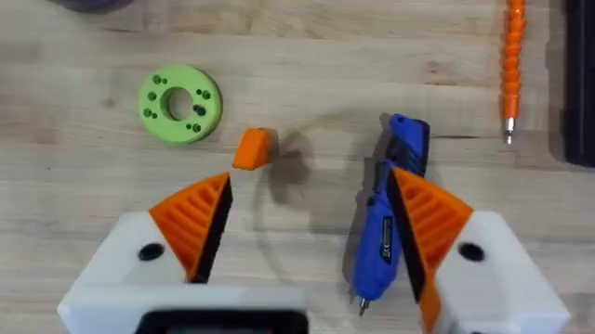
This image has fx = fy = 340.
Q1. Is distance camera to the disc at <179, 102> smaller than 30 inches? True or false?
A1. true

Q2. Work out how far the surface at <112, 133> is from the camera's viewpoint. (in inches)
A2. 15.8

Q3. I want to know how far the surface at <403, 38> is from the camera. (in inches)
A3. 15.2

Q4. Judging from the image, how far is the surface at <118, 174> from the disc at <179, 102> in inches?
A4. 4.5

